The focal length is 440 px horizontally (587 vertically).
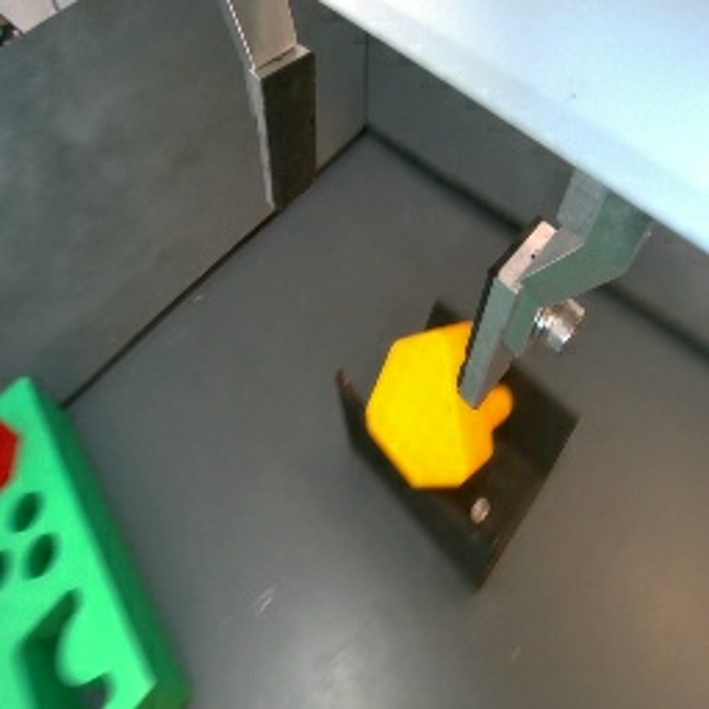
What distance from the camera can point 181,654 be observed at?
28.7cm

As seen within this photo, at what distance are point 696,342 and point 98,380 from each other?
50.4 centimetres

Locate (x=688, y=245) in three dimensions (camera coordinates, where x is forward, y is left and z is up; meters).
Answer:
(0.328, -0.261, 0.064)

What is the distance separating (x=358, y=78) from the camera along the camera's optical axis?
1.620 ft

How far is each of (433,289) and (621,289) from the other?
15.4 cm

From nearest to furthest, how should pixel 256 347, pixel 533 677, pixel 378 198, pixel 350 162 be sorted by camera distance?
pixel 533 677 → pixel 256 347 → pixel 378 198 → pixel 350 162

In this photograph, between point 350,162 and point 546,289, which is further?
point 350,162

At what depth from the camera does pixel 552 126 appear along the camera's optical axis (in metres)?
0.069

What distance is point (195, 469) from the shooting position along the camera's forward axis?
0.346 metres

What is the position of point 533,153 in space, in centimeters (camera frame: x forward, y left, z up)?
(39.2, -17.0, 13.9)

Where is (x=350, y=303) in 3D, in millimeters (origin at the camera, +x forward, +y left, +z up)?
(400, -4, 37)

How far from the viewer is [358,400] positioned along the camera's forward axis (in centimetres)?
27.9

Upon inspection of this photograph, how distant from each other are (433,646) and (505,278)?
22.4 centimetres

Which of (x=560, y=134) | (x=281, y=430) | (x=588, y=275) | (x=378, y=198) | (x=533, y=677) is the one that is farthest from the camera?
(x=378, y=198)

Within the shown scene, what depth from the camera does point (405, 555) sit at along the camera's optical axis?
29.6 cm

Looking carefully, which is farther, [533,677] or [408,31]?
[533,677]

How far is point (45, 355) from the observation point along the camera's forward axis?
378mm

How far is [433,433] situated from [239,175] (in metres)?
0.309

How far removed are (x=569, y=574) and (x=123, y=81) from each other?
1.547 ft

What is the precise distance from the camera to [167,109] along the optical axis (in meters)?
0.411

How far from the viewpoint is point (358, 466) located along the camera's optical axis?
329mm

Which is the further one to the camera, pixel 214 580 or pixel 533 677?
pixel 214 580

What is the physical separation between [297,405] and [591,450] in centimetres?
22.3
